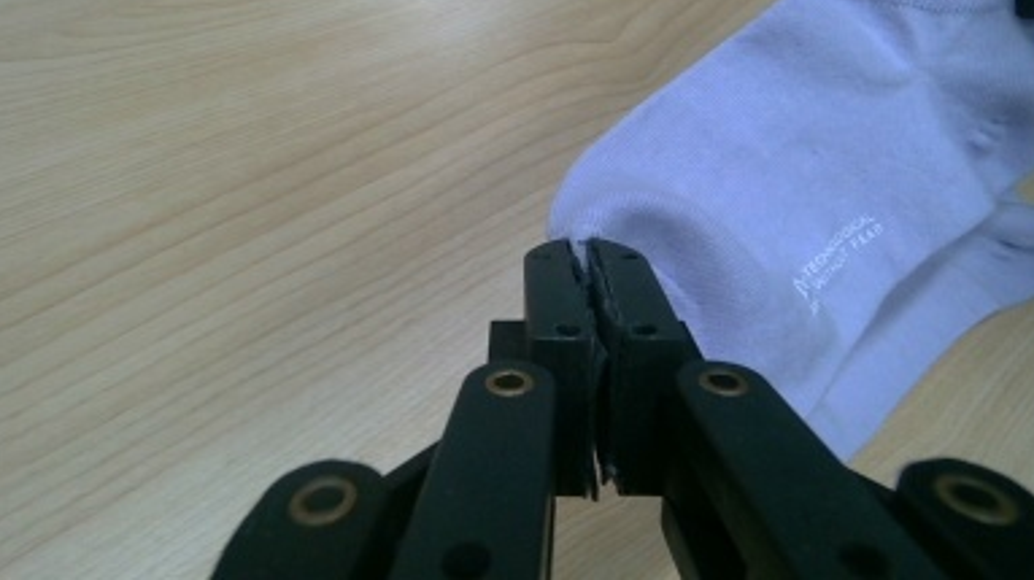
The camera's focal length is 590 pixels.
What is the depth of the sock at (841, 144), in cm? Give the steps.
Physical size ≈ 7.4 cm
Opposite edges: (729, 39), (947, 244)
Size in the image = √((947 − 729)² + (244 − 39)²) = 299 px
Depth = focal length × physical size / size in the image = 590 × 7.4 / 299 = 14.6 cm
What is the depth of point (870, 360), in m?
0.19
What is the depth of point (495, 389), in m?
0.07
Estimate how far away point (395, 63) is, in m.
0.24
